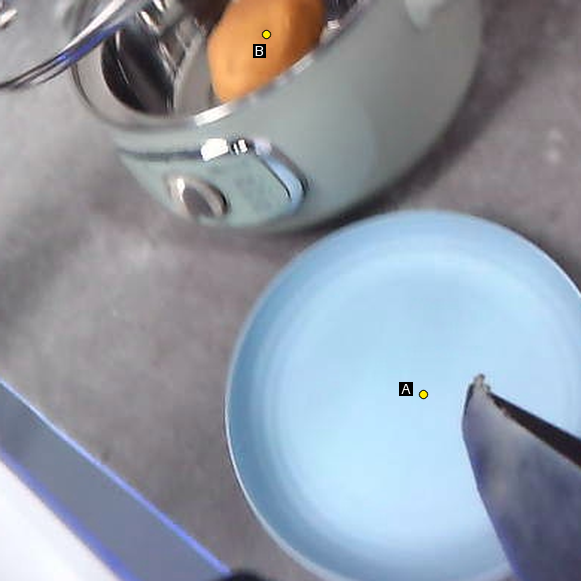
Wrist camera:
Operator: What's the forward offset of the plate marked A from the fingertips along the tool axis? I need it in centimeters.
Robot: approx. 19.6 centimetres
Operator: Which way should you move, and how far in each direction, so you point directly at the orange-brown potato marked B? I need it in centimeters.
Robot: right by 2.1 centimetres, then up by 5.9 centimetres
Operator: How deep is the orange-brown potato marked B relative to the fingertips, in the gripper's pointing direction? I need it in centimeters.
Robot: approx. 31.5 centimetres
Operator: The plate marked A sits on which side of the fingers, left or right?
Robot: right
